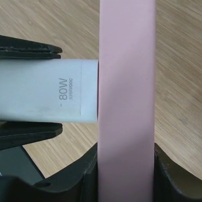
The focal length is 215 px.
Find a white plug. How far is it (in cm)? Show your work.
Pixel: (37, 91)
Edge pixels: (38, 59), (38, 121)
Size in pixels = 121 - 59 = 62 px
Real size ≈ 2.9 cm
Depth = focal length · real size / size in pixels = 215 · 2.9 / 62 = 10.1 cm
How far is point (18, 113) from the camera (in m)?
0.100
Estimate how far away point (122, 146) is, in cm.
10.0
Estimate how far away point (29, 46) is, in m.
0.096
